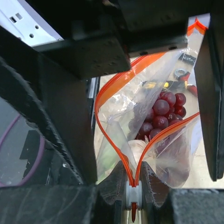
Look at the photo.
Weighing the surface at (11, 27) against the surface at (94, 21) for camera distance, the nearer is the surface at (94, 21).
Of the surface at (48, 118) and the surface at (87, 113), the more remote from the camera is the surface at (87, 113).
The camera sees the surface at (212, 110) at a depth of 9.2 centimetres.
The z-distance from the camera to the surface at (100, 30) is 9.3 centimetres.
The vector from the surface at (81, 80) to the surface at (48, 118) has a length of 4.6 centimetres.
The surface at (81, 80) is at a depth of 13.9 centimetres.
